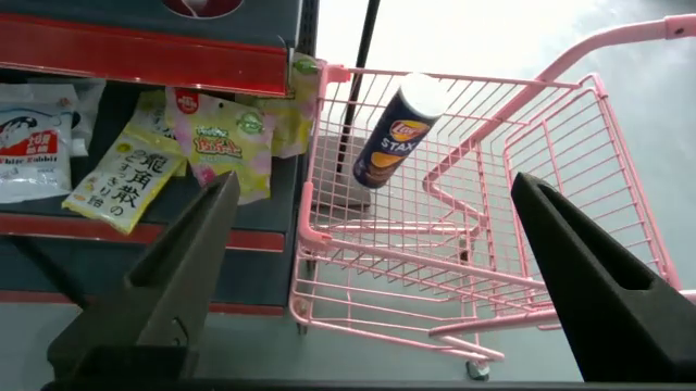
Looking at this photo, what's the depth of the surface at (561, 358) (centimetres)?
About 114.5 centimetres
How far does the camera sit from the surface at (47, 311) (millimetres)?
About 947 millimetres
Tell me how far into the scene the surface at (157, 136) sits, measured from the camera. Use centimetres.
About 67.7 centimetres
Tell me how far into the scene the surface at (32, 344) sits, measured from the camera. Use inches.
About 36.0 inches
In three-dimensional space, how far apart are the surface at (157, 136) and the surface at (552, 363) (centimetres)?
About 128.1 centimetres
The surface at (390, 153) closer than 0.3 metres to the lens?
No
